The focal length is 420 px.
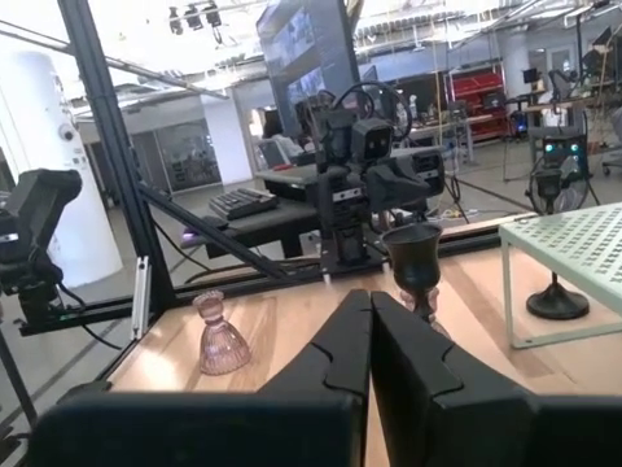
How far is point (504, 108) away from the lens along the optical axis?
4.607m

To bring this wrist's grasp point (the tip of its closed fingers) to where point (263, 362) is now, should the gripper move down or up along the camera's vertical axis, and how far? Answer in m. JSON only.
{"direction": "down", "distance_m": 0.142}

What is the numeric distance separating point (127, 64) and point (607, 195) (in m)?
4.557

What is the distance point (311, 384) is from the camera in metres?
0.060

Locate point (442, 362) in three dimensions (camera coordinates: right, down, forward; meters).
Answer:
(0.021, 0.021, 0.067)

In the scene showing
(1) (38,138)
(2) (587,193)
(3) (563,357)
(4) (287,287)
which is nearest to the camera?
(3) (563,357)

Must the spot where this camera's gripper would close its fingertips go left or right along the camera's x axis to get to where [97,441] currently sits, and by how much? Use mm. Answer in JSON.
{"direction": "left", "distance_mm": 34}

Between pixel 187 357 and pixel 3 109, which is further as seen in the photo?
pixel 3 109

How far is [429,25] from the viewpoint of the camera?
4.466 meters

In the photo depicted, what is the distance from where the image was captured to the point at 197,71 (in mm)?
4399

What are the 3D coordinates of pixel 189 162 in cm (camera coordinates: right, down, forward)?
(-125.2, -73.3, 445.1)

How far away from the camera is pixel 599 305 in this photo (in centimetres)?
48.1

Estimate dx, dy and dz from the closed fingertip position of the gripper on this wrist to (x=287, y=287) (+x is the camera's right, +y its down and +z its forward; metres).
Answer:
(-0.059, 0.079, 0.664)

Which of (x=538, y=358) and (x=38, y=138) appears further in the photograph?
(x=38, y=138)

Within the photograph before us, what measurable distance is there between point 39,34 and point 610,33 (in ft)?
17.428

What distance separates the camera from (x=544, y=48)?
14.567 ft

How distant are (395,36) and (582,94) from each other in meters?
2.002

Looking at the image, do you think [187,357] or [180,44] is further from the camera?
[180,44]

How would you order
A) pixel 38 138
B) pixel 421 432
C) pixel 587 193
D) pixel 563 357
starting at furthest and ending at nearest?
pixel 38 138 → pixel 587 193 → pixel 563 357 → pixel 421 432

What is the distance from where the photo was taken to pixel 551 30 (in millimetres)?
4404

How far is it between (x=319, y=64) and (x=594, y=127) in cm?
440.2

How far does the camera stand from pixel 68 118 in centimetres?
364.2

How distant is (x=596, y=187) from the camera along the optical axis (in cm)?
355.9

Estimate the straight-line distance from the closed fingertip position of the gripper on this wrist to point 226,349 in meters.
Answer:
0.457

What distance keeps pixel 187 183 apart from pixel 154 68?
119.1 cm

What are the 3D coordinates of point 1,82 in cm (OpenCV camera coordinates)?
(-246.5, -120.6, 347.9)

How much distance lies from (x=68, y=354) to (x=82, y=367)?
0.334m
